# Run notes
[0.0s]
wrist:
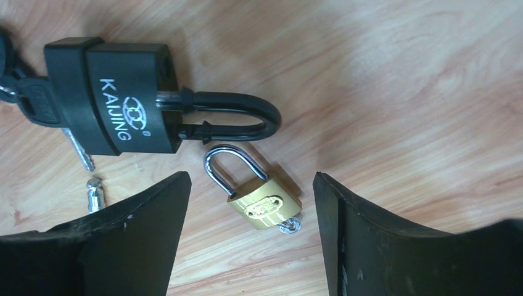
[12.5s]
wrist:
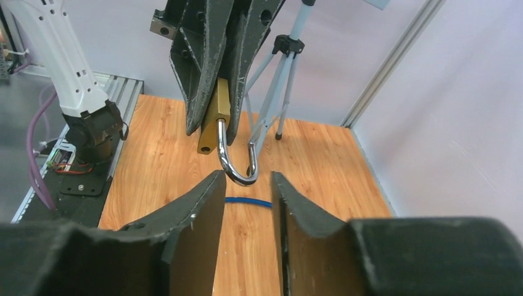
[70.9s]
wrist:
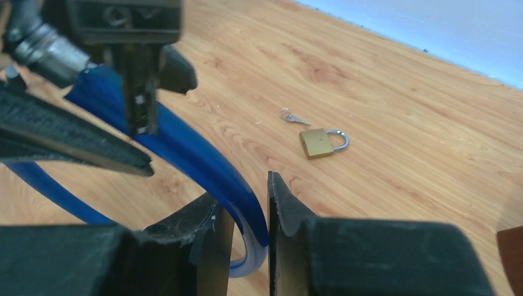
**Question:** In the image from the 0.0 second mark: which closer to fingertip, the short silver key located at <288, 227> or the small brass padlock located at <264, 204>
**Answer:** small brass padlock

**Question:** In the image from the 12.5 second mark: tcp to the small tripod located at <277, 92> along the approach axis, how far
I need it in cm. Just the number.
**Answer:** 37.2

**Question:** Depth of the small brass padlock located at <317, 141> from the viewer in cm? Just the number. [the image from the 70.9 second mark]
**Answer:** 31.9

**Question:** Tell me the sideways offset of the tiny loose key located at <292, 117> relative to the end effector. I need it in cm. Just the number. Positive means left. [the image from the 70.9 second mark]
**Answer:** -5.0

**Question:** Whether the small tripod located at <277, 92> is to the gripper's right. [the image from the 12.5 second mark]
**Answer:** yes

